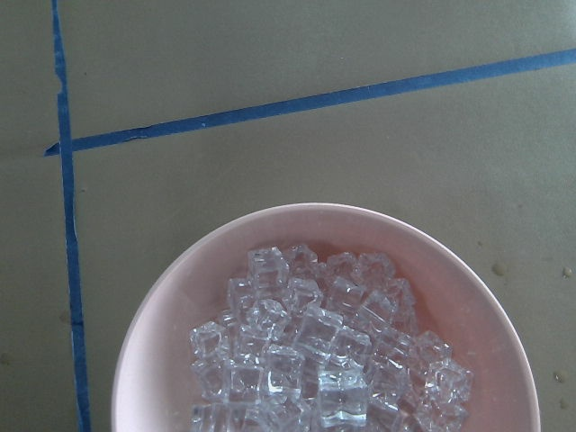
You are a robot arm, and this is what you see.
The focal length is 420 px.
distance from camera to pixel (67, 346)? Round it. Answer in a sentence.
Pixel (67, 346) appears at a camera distance of 32 cm.

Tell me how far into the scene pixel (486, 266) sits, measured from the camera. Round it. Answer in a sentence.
From the lens, pixel (486, 266) is about 29 cm away.

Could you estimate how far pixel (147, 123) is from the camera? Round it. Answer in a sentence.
Relative to the camera, pixel (147, 123) sits at a depth of 33 cm.

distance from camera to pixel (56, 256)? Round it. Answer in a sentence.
Pixel (56, 256) is at a depth of 33 cm.

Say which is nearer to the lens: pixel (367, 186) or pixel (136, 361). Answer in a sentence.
Out of pixel (367, 186) and pixel (136, 361), closest to the camera is pixel (136, 361).

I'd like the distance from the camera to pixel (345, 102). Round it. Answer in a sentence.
The camera's distance to pixel (345, 102) comes out to 31 cm.

